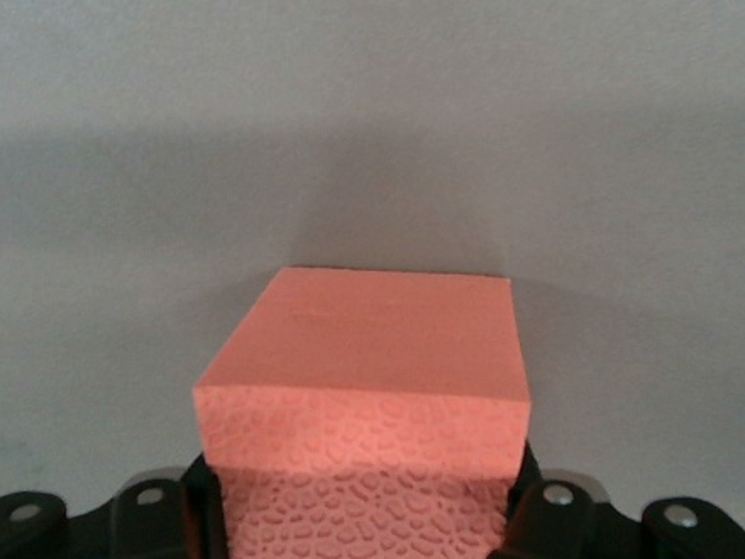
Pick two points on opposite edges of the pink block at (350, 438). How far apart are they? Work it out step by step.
True size: about 5.9 cm
Opposite edges: (202, 438), (524, 438)
Size in the image = 524 - 202 = 322 px
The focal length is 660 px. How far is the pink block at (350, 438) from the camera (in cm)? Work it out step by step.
Depth = focal length * true size / size in the image = 660 * 5.9 / 322 = 12.1 cm
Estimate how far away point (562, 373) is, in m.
0.174
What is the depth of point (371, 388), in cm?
11.7
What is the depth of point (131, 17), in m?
0.160
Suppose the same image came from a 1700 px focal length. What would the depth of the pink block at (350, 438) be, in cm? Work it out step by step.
Depth = focal length * true size / size in the image = 1700 * 5.9 / 322 = 31.1 cm
